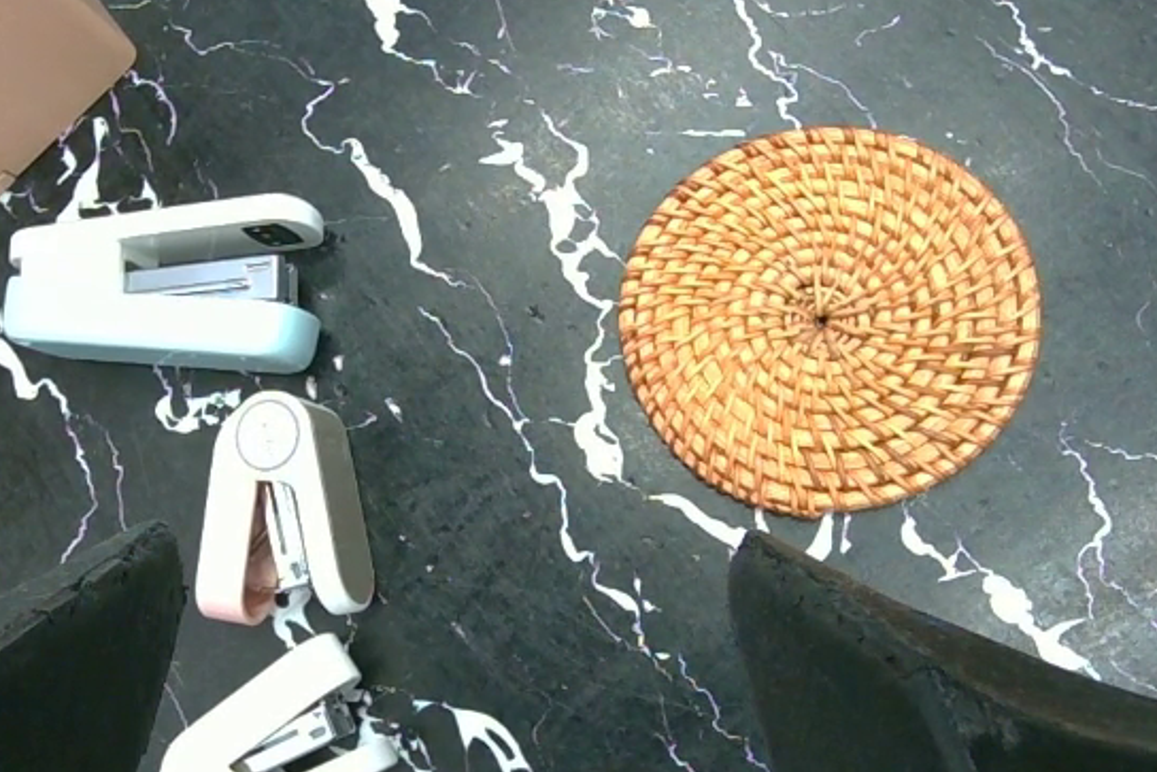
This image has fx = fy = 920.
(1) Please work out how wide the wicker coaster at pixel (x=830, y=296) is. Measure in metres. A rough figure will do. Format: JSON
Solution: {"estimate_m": 0.11}
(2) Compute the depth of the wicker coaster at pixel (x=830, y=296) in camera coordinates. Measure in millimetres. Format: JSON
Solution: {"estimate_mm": 246}
